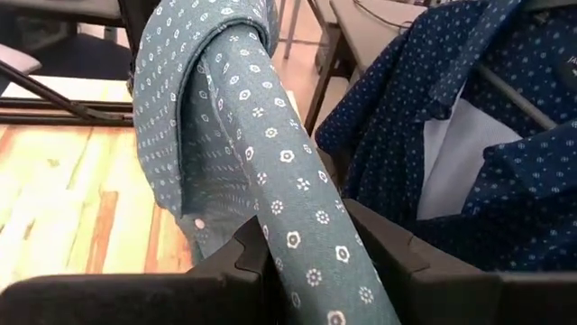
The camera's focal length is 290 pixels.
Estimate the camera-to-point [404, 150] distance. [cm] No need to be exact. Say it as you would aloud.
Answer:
forty-seven centimetres
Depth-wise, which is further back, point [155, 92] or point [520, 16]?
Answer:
point [520, 16]
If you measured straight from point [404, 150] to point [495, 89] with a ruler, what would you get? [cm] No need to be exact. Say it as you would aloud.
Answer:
fifteen centimetres
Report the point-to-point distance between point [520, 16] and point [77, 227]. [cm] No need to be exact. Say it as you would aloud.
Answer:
seventy-six centimetres
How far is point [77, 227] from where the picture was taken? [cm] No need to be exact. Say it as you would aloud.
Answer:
fifty-five centimetres
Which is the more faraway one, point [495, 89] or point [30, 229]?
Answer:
point [30, 229]
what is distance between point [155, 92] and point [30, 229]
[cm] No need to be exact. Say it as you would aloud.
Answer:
sixty-two centimetres
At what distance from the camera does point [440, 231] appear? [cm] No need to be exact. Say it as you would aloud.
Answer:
forty-one centimetres
